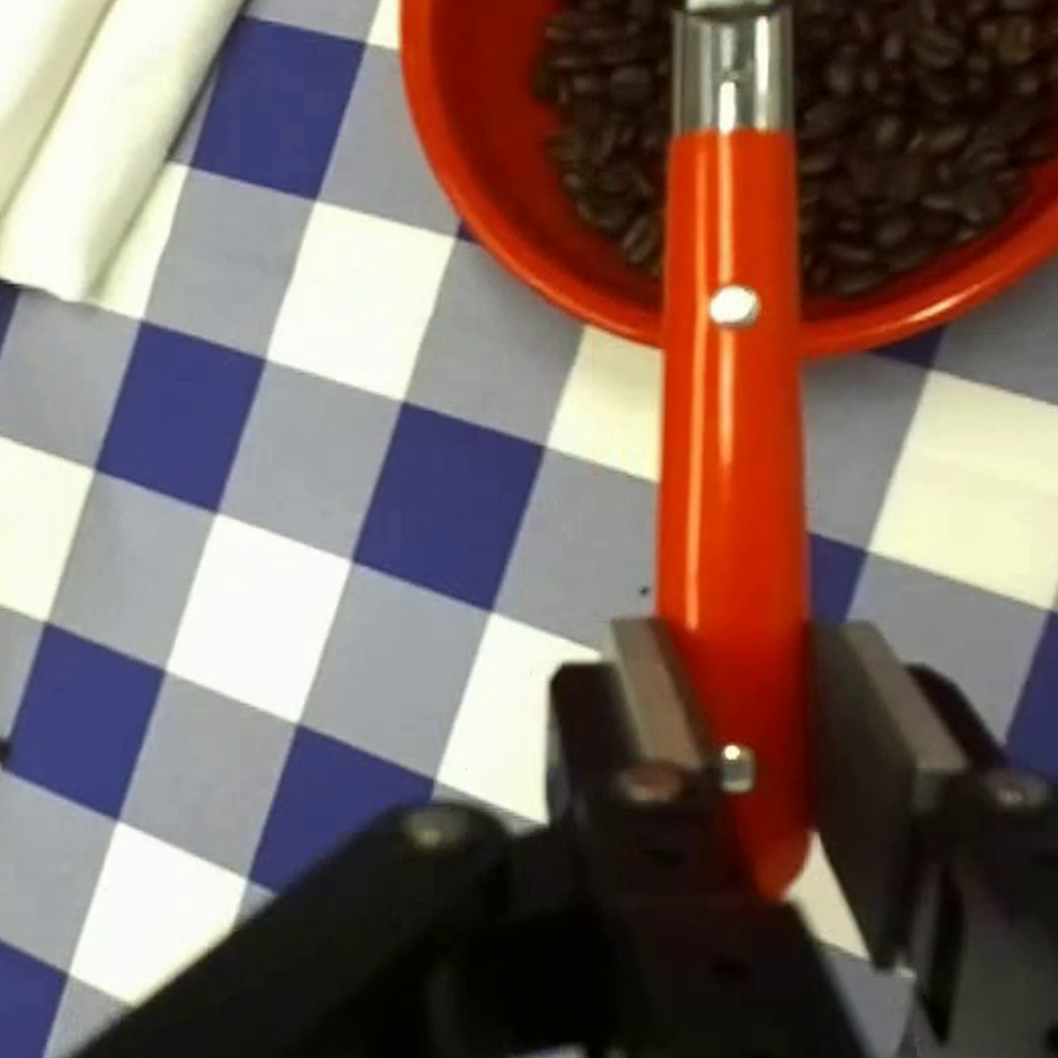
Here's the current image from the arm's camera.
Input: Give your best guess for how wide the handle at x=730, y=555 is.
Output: Looks like 1.7 centimeters.
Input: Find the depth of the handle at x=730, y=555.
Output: It's 17.0 centimeters away.
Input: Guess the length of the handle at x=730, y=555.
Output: I'd say 7.3 centimeters.
